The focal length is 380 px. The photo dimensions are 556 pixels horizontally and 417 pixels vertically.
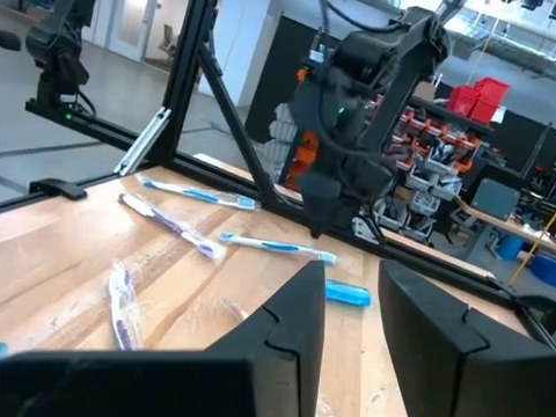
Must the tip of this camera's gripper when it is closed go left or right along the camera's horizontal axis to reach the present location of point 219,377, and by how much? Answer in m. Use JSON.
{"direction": "left", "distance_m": 0.027}

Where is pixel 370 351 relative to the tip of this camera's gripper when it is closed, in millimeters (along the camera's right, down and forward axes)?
(83, 141, 302)

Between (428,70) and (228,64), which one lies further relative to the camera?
(228,64)

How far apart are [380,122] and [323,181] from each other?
0.757 ft

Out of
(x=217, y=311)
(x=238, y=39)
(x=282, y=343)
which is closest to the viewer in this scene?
(x=282, y=343)

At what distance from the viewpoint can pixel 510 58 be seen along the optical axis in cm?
423.3

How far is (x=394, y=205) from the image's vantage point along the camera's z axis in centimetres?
229.3

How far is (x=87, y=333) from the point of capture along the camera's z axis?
31.6cm

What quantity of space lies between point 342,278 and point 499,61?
4922mm

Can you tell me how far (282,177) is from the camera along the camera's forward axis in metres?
2.836

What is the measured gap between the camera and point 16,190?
2.181 meters

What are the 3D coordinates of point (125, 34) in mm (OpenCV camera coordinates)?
(-1903, -2200, 4907)

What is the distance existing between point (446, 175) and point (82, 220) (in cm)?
204.4

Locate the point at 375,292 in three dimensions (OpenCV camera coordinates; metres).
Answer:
(0.148, 0.126, 0.550)

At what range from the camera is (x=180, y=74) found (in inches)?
26.65

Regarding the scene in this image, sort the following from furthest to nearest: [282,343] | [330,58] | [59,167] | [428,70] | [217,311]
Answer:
[59,167], [428,70], [330,58], [217,311], [282,343]

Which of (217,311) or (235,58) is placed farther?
(235,58)

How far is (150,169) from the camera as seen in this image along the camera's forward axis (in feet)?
2.287

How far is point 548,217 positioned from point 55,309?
8.764 feet

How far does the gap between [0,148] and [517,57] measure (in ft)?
16.778

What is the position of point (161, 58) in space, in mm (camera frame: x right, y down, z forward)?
(-1479, -1931, 4969)

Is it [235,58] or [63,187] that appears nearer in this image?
[63,187]

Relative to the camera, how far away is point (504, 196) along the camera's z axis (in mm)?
2035

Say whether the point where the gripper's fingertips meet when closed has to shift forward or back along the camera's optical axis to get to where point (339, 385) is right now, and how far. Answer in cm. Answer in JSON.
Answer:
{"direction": "forward", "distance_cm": 24.1}

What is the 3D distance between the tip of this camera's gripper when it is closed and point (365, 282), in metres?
0.487

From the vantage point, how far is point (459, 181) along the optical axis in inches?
82.22
